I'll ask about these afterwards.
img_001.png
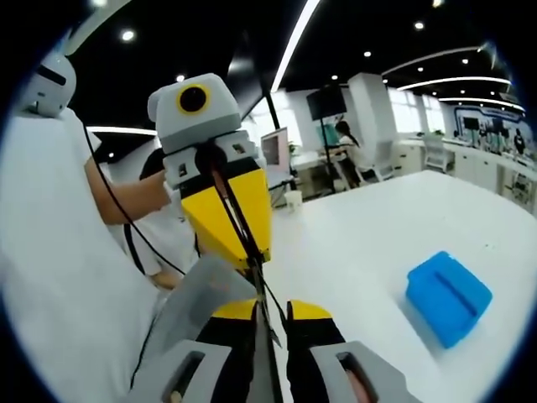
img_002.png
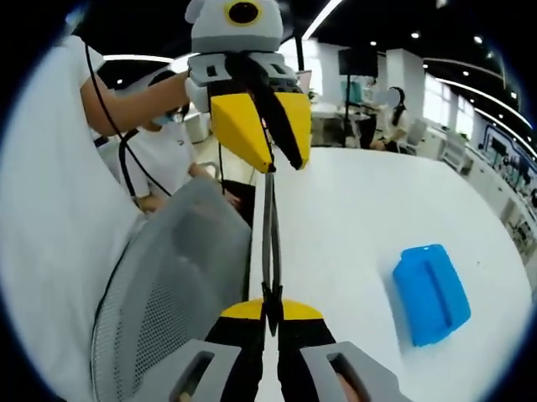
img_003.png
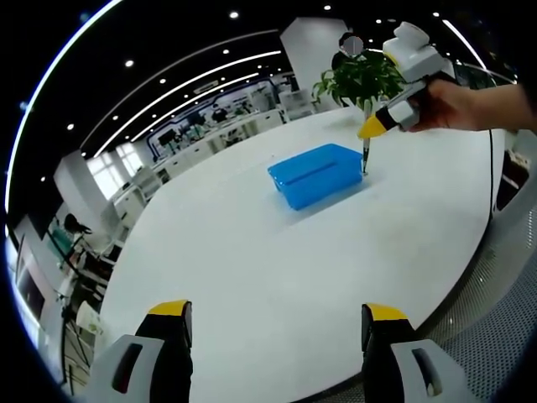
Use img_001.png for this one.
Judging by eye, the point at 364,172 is 2.07 metres from the camera.
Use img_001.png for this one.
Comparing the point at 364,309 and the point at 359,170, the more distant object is the point at 359,170.
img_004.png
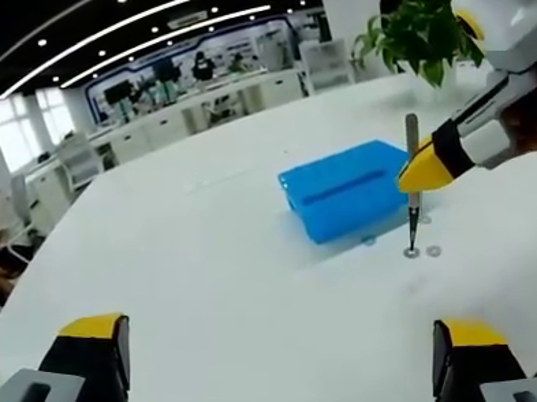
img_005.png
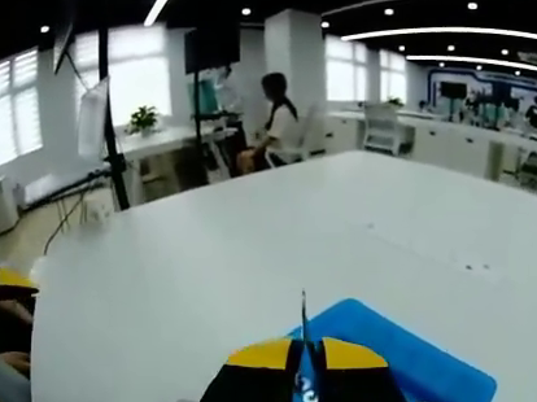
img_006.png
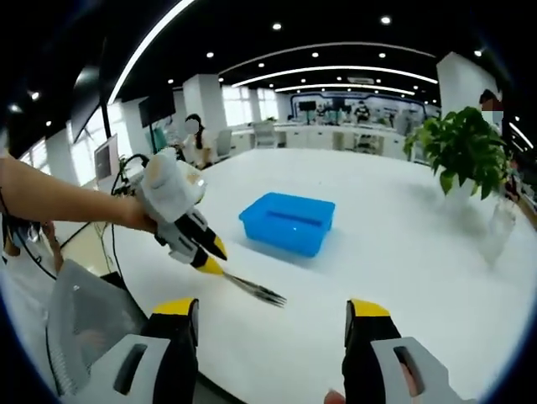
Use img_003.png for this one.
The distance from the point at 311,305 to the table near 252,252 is 0.12 metres.
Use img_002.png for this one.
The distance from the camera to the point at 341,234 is 0.34 metres.
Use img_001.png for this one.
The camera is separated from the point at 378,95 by 2.91 metres.
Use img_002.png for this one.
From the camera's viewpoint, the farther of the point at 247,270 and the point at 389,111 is the point at 389,111.
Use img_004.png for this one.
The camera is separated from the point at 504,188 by 0.29 metres.
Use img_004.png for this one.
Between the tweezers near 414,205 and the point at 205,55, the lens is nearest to the tweezers near 414,205.
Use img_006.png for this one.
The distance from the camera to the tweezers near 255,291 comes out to 0.25 metres.
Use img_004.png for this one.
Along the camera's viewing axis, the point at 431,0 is 0.51 metres out.
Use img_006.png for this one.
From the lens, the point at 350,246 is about 0.31 metres away.
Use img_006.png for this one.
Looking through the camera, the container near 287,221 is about 0.40 metres away.
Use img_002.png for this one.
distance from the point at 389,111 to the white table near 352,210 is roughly 2.05 metres
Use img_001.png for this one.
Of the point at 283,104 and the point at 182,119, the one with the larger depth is the point at 283,104.
